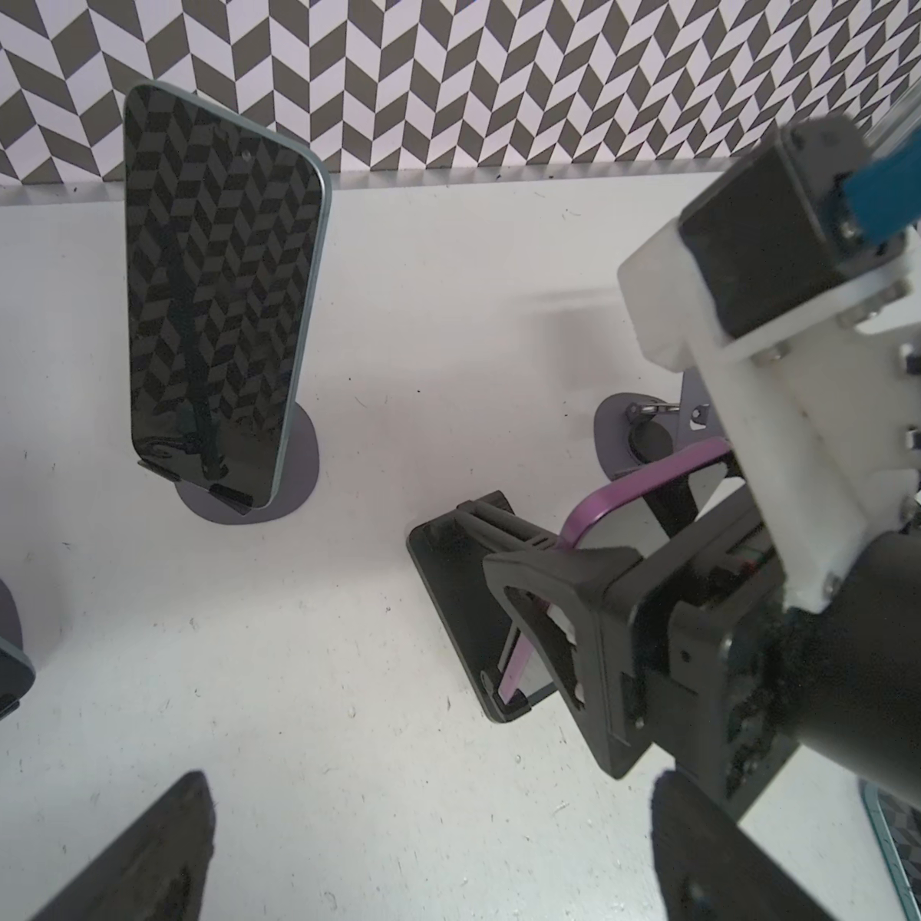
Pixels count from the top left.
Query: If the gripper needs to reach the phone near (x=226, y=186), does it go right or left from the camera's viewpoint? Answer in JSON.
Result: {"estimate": "left"}
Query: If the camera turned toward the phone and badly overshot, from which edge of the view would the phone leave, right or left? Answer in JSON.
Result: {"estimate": "right"}
